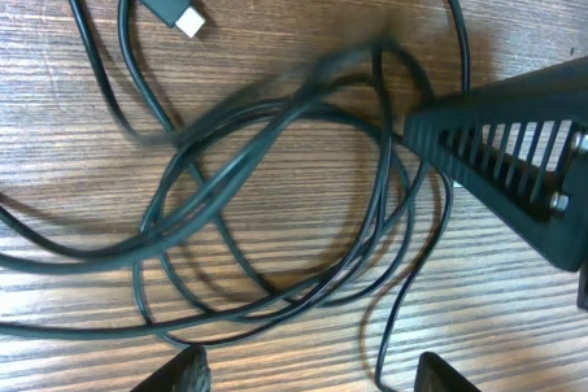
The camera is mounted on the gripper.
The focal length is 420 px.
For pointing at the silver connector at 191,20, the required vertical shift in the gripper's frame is up.
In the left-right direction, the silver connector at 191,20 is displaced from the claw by 4 cm to the left.
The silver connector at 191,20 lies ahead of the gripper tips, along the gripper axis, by 8 cm.
